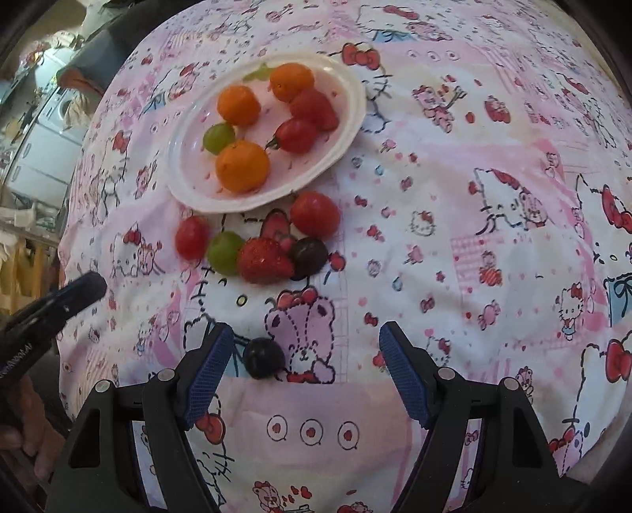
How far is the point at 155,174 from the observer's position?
23.0cm

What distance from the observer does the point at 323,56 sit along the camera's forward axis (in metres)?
0.178

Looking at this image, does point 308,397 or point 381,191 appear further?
point 381,191

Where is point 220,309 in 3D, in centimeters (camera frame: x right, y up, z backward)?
(-5.9, -3.3, -16.0)

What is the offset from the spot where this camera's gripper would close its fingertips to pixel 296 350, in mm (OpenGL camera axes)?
(-7, -19, -17)

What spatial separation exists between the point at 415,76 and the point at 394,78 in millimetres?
20

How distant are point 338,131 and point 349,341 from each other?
6.16 inches

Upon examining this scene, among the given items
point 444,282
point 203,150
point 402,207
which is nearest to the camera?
point 444,282

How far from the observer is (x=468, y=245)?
0.126 metres

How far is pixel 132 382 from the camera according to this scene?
15.0 cm

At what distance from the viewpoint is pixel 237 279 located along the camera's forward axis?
0.557 feet

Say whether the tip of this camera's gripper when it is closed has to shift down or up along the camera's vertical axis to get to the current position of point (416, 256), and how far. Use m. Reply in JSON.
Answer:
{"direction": "up", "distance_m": 0.040}

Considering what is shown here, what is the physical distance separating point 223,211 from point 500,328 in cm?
20.0

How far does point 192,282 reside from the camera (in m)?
0.184

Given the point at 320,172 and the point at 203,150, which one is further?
the point at 203,150

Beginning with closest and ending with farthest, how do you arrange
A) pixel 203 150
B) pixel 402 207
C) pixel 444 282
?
pixel 444 282 → pixel 402 207 → pixel 203 150

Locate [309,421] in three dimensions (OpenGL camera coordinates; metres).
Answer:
(0.002, -0.097, -0.126)

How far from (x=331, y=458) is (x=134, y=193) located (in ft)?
1.081

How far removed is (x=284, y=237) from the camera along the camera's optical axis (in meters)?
0.175

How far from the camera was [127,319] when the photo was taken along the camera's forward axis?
0.193 meters

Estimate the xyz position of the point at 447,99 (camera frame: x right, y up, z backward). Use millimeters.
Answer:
(122, 140, -147)

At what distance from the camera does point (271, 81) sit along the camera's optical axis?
180 mm

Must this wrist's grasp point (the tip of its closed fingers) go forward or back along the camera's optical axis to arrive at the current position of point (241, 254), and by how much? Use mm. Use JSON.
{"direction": "forward", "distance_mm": 22}

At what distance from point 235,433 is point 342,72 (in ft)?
1.009

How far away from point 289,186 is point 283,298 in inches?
2.95

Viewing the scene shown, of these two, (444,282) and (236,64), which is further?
(236,64)

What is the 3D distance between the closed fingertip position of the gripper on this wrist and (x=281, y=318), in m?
0.027
